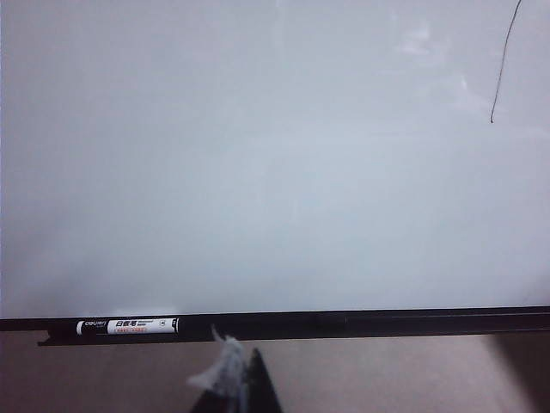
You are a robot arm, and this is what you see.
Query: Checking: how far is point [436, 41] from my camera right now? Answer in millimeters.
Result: 338
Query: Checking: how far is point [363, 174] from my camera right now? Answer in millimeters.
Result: 389
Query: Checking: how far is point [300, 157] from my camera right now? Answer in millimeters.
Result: 381
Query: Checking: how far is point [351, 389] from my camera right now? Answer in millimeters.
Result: 400
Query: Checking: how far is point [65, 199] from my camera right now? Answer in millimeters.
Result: 401
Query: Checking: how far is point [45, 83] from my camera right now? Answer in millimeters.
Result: 352
